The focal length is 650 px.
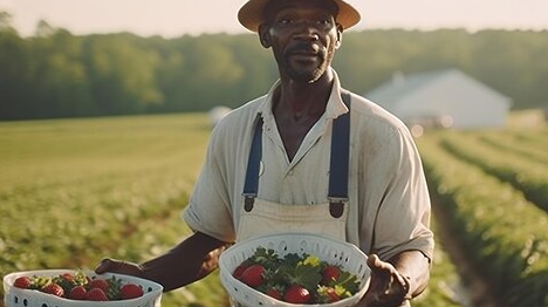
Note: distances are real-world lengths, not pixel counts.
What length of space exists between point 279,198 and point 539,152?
22039 millimetres

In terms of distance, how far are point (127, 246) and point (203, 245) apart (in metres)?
7.36

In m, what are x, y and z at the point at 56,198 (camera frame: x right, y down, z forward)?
(-5.11, 1.06, 15.68)

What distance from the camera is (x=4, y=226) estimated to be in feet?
36.4

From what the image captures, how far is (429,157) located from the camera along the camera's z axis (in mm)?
23036

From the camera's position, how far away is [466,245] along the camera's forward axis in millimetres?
10417

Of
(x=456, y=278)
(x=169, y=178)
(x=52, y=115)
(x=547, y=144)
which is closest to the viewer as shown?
(x=456, y=278)

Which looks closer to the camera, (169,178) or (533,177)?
(533,177)

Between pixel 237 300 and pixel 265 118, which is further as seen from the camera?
pixel 265 118

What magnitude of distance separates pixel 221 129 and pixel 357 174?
59 centimetres

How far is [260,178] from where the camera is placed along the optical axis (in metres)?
2.35

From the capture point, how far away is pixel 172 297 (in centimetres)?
688

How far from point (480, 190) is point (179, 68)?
67.6 m

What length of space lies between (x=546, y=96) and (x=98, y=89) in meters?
50.9

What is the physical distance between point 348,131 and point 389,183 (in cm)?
23

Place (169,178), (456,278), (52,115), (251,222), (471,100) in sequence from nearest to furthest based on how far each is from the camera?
1. (251,222)
2. (456,278)
3. (169,178)
4. (52,115)
5. (471,100)

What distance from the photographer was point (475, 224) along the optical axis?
10.5m

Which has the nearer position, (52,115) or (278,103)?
(278,103)

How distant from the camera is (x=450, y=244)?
36.4 ft

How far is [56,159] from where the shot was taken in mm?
32409

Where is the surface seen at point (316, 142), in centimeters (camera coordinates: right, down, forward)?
(15, -4, 229)

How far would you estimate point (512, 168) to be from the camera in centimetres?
1753

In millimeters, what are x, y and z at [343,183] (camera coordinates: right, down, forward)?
(238, 102, 2223)
